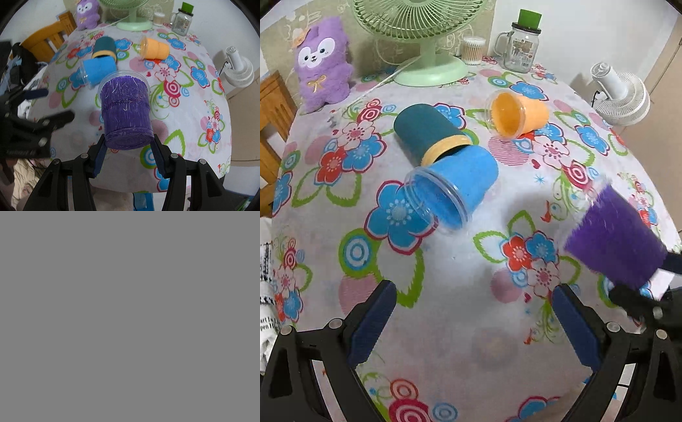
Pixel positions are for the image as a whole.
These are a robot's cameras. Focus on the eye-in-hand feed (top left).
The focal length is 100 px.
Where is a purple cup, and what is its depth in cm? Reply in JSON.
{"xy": [126, 110], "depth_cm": 9.4}
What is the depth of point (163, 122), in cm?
21.1
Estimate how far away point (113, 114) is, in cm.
9.6
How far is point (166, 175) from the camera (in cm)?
6.2
